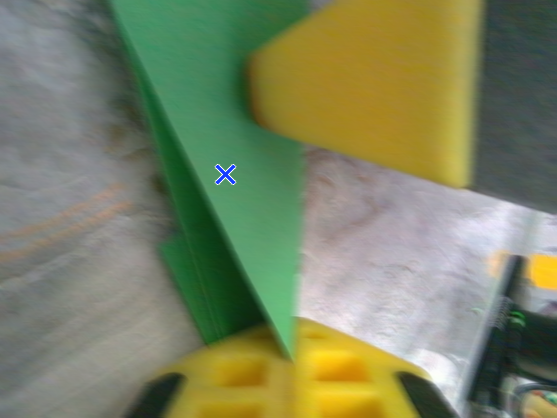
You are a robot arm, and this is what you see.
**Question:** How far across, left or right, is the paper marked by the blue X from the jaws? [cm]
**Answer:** Left: 1.3 centimeters

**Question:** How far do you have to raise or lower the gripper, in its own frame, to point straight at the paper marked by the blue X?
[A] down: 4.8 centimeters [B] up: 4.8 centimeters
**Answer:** B

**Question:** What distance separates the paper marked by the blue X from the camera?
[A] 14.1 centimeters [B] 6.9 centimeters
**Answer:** B

